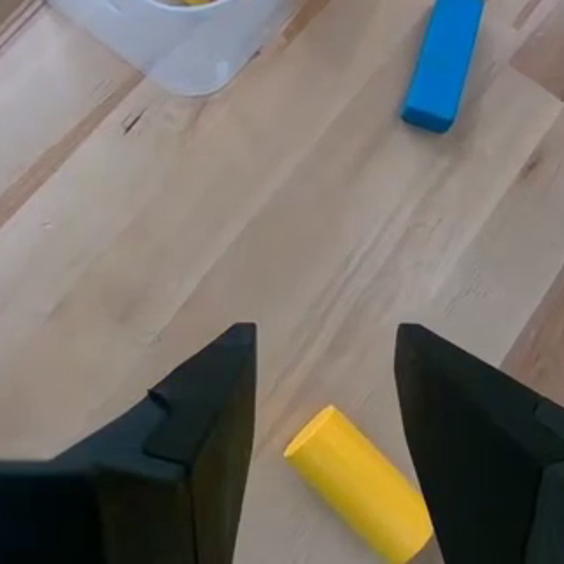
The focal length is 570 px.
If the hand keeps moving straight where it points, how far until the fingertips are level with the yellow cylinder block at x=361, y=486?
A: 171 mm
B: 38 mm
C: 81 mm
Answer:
C: 81 mm
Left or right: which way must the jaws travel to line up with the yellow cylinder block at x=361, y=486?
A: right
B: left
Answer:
A: right
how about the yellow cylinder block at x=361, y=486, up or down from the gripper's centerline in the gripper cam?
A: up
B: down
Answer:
B: down
